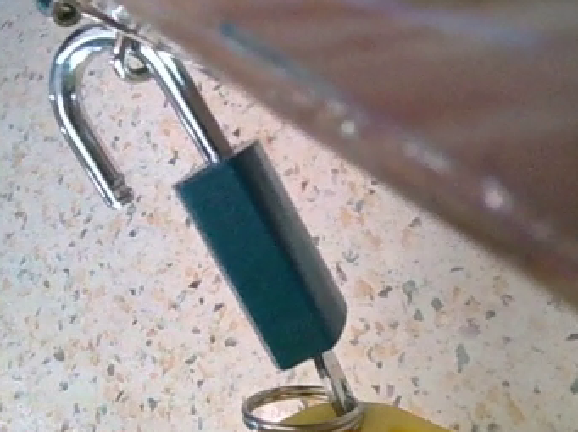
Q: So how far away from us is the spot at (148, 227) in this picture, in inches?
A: 6.4
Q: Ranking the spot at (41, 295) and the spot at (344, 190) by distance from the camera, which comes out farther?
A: spot at (41, 295)
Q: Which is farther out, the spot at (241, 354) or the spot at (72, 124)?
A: spot at (241, 354)
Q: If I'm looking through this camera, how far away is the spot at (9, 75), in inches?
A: 8.7
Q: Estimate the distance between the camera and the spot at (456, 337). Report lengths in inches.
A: 4.4
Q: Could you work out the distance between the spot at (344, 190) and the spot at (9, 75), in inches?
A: 5.5
